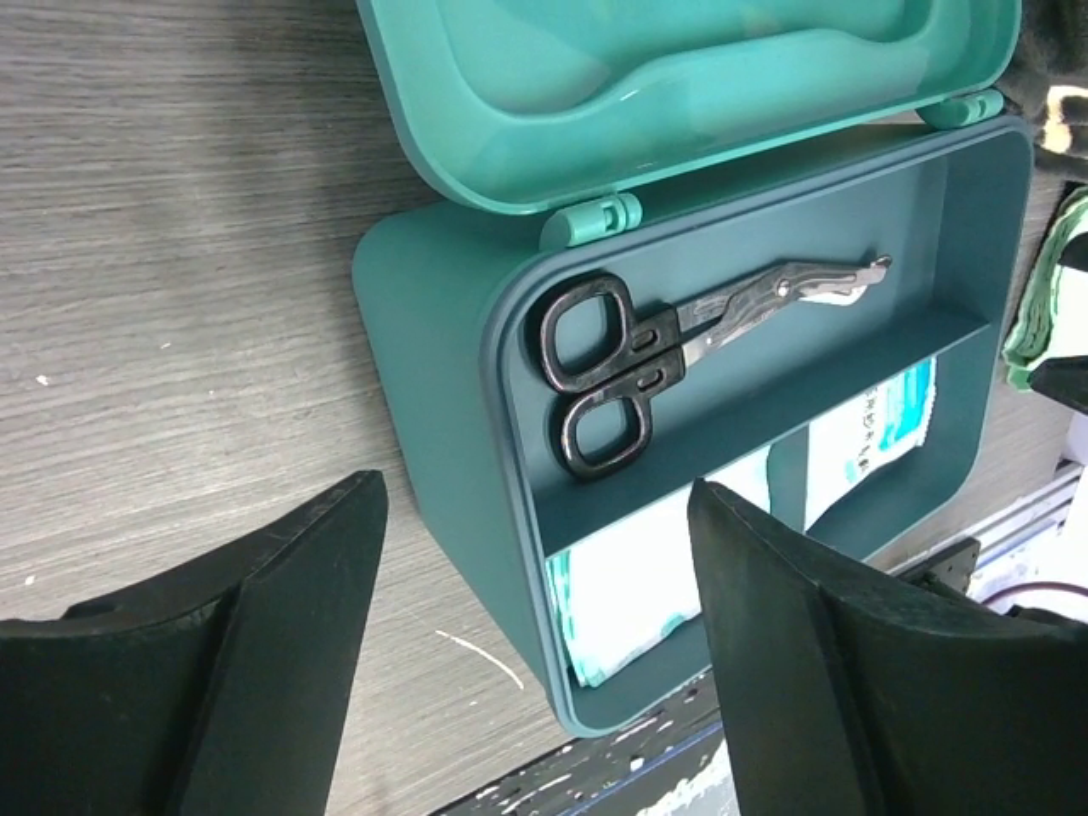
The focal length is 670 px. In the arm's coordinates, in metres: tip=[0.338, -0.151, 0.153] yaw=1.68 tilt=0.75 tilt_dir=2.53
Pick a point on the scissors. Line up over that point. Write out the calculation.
Scissors: at (655, 352)
Where the gripper would land: (494, 457)
Error right in the picture ~ 0.058 m
Error up in the picture ~ 0.017 m
Picture right, in the arm's axes = (cos(yaw), sin(yaw)) = (cos(1.68), sin(1.68)) = (-0.109, 0.994)
Picture up, in the arm's axes = (-sin(yaw), cos(yaw)) = (-0.994, -0.109)
Move = error right * picture right + error up * picture up = 0.058 * (-0.109, 0.994) + 0.017 * (-0.994, -0.109) = (-0.023, 0.056) m
Target = tip + move = (0.338, -0.151) + (-0.023, 0.056) = (0.315, -0.095) m
Length of the move = sqrt((-0.023)**2 + 0.056**2) = 0.061 m
Lined up already (within 0.02 m)? 0.061 >= 0.02, so no
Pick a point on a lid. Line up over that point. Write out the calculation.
Lid: at (689, 92)
Where the gripper would land: (494, 457)
Error right in the picture ~ 0.062 m
Error up in the picture ~ 0.087 m
Picture right, in the arm's axes = (cos(yaw), sin(yaw)) = (cos(1.68), sin(1.68)) = (-0.109, 0.994)
Picture up, in the arm's axes = (-sin(yaw), cos(yaw)) = (-0.994, -0.109)
Move = error right * picture right + error up * picture up = 0.062 * (-0.109, 0.994) + 0.087 * (-0.994, -0.109) = (-0.093, 0.052) m
Target = tip + move = (0.338, -0.151) + (-0.093, 0.052) = (0.245, -0.099) m
Length of the move = sqrt((-0.093)**2 + 0.052**2) = 0.107 m
Lined up already (within 0.02 m)? 0.107 >= 0.02, so no
